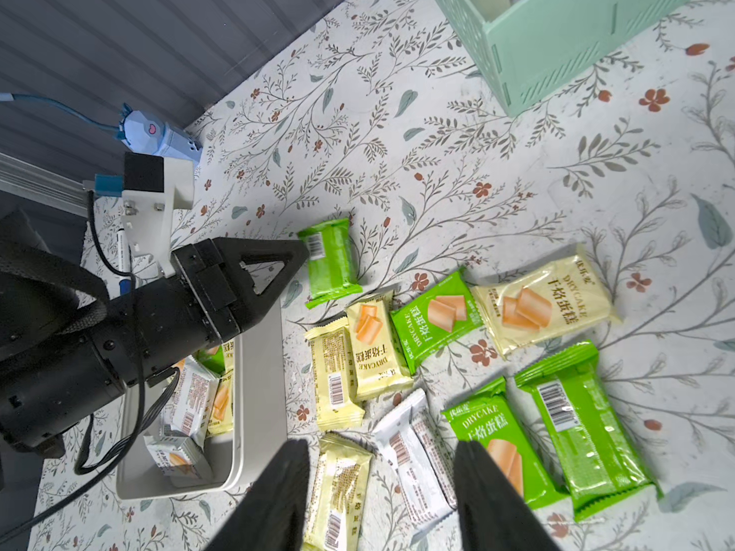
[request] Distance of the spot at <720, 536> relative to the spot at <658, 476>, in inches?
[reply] 1.2
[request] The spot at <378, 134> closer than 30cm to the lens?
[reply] No.
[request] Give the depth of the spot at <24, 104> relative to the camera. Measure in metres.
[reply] 0.588
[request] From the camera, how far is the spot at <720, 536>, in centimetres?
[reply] 17.0
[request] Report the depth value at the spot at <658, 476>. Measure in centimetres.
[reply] 18.8
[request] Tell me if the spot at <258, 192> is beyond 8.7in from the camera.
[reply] Yes.
